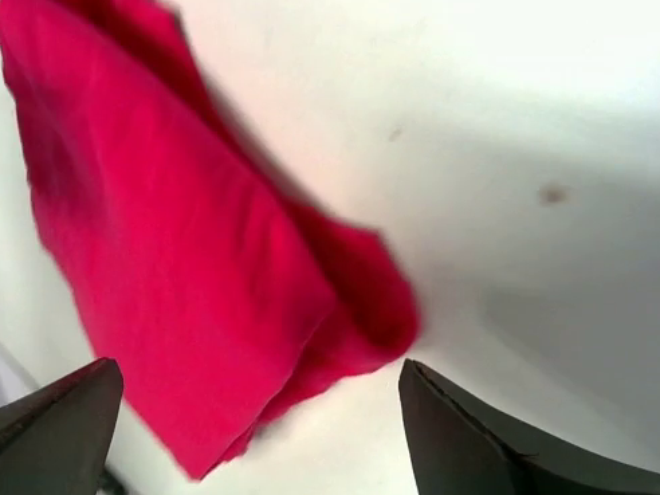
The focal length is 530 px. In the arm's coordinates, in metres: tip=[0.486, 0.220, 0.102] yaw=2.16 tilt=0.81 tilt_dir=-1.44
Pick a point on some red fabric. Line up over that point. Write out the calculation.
Red fabric: pixel (232, 299)
Spot straight below the gripper: (415, 271)
Offset right in the image ≈ -0.053 m
Offset up in the image ≈ -0.014 m
Image right, in the arm's axes = (cos(yaw), sin(yaw)) = (cos(2.16), sin(2.16)) = (-0.556, 0.831)
Image up, in the arm's axes = (-sin(yaw), cos(yaw)) = (-0.831, -0.556)
Move = offset right × image right + offset up × image up = -0.053 × (-0.556, 0.831) + (-0.014) × (-0.831, -0.556) = (0.041, -0.036) m
Goal = tip + move = (0.486, 0.220) + (0.041, -0.036) = (0.527, 0.184) m
Distance to move = √(0.041² + (-0.036)²) = 0.055 m
Already lined up (within 0.02 m)? 0.055 ≥ 0.02, so no
